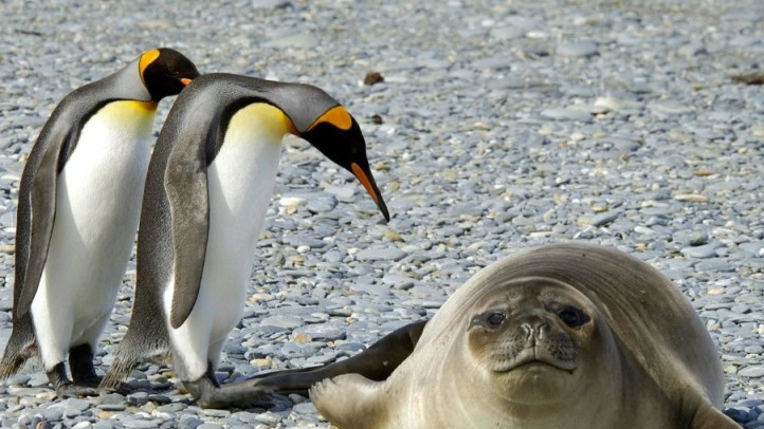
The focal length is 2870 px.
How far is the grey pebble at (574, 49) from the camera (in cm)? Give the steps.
Edge pixels: (556, 49), (598, 49)
Actual size ≈ 34.5 cm
Size in the image = 598 - 556 = 42 px
Distance = focal length · actual size / size in the image = 2870 · 34.5 / 42 = 2357.5 cm
